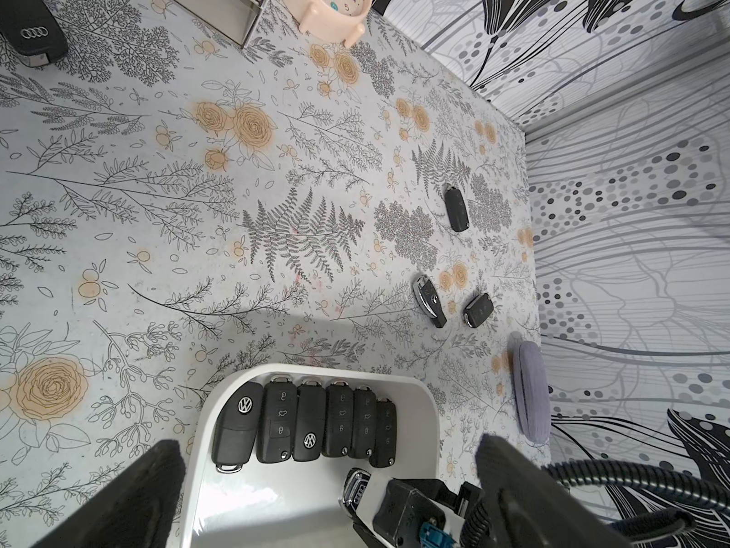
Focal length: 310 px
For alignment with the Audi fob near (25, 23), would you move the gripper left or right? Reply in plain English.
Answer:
With respect to the fingers, the Audi fob near (25, 23) is located on the left.
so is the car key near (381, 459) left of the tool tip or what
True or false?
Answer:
False
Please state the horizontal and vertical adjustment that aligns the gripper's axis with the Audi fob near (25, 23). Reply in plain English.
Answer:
The in-plane displacement from the gripper axis to the Audi fob near (25, 23) amounts to 20.2 cm to the left and 13.7 cm up.
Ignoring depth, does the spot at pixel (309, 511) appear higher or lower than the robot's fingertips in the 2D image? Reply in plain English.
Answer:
In the 2D image, the spot at pixel (309, 511) appears lower than the robot's fingertips.
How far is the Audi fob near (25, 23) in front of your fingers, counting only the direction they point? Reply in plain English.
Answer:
Moving straight along its axis, the tool tip reaches the level of the Audi fob near (25, 23) after 19.6 cm.
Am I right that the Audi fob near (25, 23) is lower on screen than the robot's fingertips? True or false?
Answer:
False.
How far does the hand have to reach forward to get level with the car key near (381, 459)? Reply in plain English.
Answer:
The forward offset of the car key near (381, 459) from the gripper's fingertips along the tool axis is 15.3 cm.
